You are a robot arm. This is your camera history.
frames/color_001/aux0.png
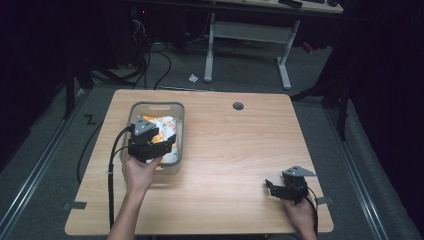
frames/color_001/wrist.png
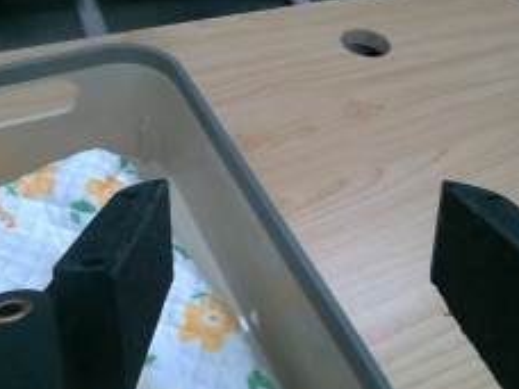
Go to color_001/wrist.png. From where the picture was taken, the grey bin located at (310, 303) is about 198mm away.
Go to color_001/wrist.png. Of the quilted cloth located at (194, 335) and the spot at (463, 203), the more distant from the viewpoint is the quilted cloth located at (194, 335).
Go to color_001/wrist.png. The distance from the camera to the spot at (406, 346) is 278mm.
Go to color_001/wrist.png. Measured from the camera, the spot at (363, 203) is 344mm away.
